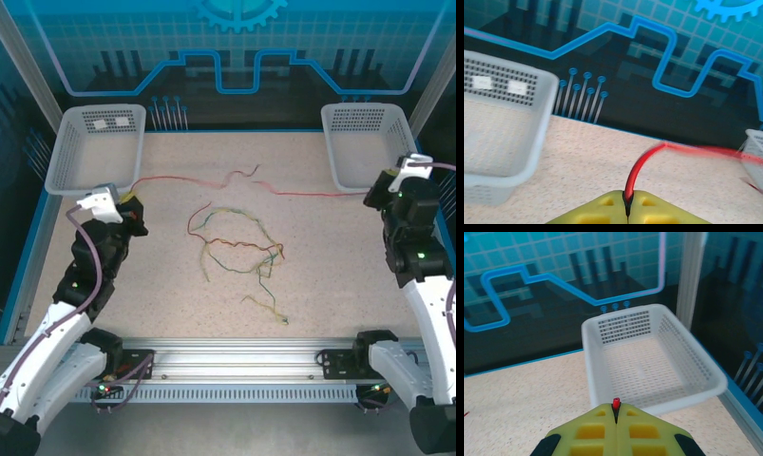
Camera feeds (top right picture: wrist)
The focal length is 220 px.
The surface at (702, 136) appears at a camera distance of 27.3 inches.
From the lens, the surface at (709, 168) is about 24.2 inches away.
The surface at (587, 49) has a depth from the camera of 21.2 inches.
Relative to the surface at (748, 220), the surface at (675, 105) is further back by 5.5 inches.
Out of the surface at (477, 187) and the surface at (700, 107), the one further from the camera is the surface at (700, 107).
From the surface at (748, 220) to the surface at (700, 107) it is 12.2 inches.
